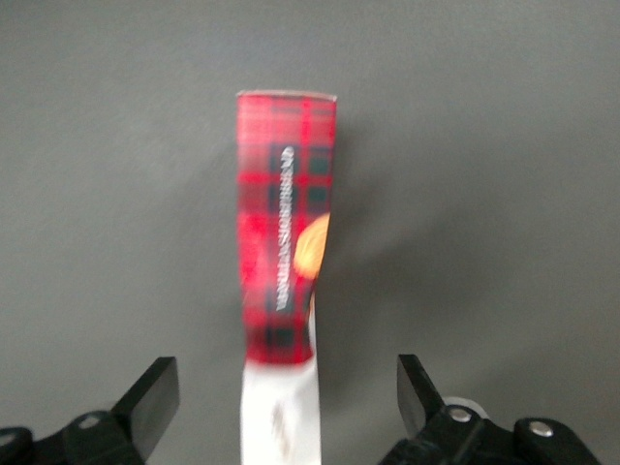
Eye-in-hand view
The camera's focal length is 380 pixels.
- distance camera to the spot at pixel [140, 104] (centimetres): 24
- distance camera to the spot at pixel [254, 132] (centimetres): 16
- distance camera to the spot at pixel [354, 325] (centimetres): 28
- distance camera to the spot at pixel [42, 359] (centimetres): 27
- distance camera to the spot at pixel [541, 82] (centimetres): 26
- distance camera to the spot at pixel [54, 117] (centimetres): 24
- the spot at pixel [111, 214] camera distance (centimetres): 25
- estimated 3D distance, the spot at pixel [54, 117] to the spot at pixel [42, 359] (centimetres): 17
